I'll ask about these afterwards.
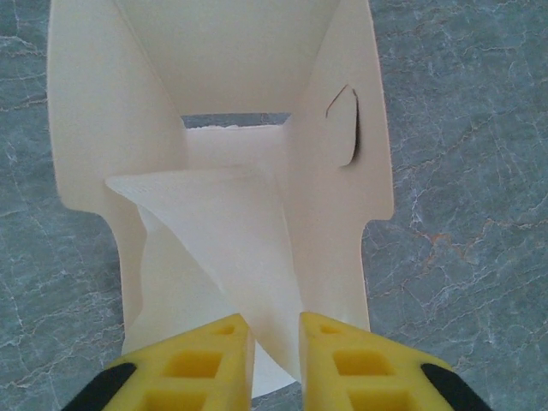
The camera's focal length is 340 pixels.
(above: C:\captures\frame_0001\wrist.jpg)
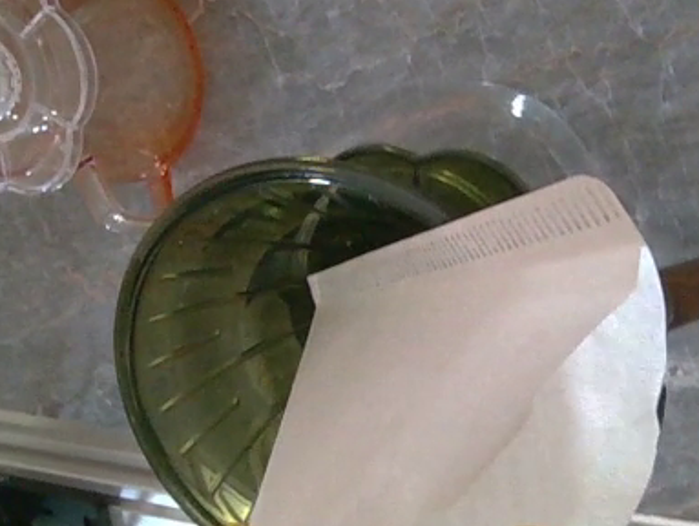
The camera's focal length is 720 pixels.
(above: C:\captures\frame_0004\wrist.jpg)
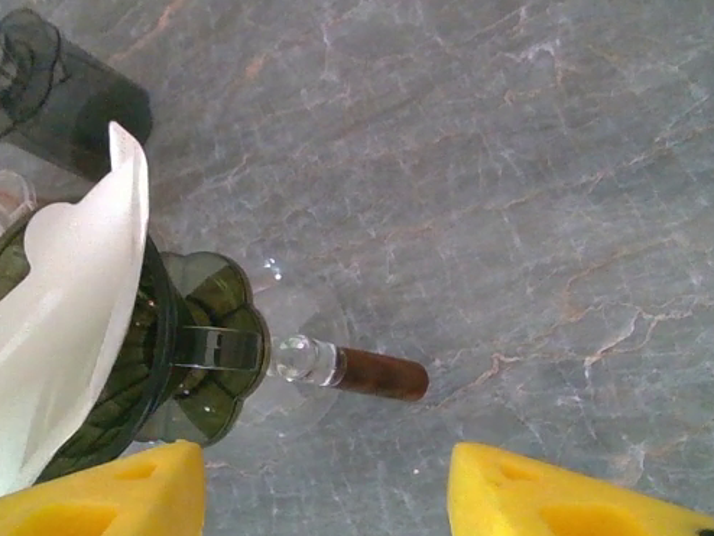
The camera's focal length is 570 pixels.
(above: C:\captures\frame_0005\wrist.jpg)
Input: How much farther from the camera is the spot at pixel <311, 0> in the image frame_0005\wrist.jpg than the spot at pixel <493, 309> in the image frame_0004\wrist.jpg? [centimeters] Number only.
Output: 29.3
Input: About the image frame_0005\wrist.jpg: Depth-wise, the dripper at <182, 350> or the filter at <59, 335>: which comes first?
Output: filter
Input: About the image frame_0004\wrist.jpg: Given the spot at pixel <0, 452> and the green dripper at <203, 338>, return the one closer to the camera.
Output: green dripper at <203, 338>
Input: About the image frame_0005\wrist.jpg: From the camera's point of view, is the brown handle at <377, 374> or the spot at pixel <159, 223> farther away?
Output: spot at pixel <159, 223>
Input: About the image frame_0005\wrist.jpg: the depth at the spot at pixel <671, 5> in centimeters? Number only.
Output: 33.3
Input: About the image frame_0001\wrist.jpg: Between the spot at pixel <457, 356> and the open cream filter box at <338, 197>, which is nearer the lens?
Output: open cream filter box at <338, 197>
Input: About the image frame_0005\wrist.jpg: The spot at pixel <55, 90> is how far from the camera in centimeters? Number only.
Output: 36.2
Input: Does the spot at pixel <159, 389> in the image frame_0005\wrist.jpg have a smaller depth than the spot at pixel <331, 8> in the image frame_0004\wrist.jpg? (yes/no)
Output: Yes
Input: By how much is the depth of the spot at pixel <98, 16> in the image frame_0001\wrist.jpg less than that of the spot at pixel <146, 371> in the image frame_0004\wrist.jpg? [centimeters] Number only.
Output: 10.8
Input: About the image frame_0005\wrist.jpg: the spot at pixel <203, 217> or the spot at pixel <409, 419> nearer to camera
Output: spot at pixel <409, 419>
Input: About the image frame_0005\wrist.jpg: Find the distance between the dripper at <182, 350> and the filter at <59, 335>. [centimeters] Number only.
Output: 4.3
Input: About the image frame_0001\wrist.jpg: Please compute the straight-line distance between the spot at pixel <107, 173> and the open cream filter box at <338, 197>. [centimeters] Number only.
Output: 6.3
